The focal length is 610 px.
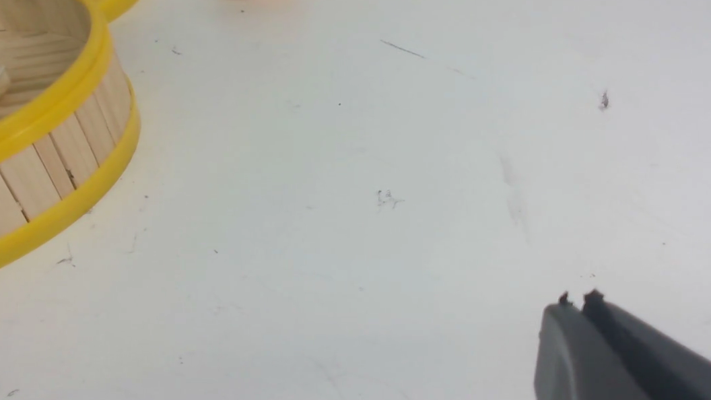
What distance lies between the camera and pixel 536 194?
0.314 meters

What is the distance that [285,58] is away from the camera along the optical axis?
42.5cm

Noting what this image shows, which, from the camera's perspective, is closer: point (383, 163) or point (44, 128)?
point (44, 128)

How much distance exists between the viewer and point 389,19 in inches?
17.96

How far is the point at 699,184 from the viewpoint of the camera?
0.312 metres

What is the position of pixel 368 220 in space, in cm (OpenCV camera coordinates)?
(0.7, 1.0, 30.7)

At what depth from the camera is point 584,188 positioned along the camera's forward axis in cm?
31.5

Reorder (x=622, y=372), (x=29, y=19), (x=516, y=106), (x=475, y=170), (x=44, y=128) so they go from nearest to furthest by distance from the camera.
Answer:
(x=622, y=372) < (x=44, y=128) < (x=475, y=170) < (x=516, y=106) < (x=29, y=19)

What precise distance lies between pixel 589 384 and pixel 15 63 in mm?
399

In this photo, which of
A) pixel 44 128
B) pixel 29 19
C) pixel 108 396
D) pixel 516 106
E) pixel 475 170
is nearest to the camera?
pixel 108 396

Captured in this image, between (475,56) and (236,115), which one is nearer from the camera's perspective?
(236,115)

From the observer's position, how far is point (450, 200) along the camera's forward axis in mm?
314

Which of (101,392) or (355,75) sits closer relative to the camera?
(101,392)

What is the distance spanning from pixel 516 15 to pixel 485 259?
0.237 m

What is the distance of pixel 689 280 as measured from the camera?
0.270 metres

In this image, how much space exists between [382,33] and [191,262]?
23.4cm

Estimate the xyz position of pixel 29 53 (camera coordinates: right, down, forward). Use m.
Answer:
(-0.208, -0.094, 0.388)

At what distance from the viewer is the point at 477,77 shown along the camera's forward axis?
395 millimetres

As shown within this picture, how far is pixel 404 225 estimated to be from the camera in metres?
0.303

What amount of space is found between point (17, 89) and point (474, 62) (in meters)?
0.283

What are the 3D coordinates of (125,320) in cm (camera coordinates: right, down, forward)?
(-10.2, 5.4, 27.0)

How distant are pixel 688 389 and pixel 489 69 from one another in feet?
1.105

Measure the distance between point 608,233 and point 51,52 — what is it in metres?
0.343
